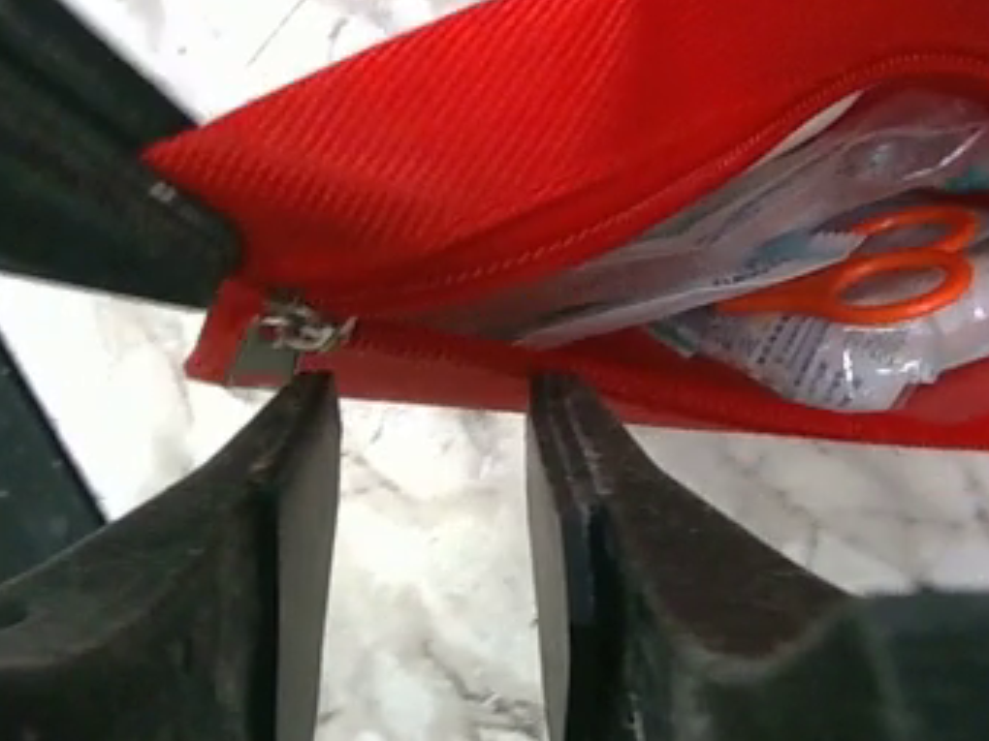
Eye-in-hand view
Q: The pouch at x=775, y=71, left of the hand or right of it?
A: right
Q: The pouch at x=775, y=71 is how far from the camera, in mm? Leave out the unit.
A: 132
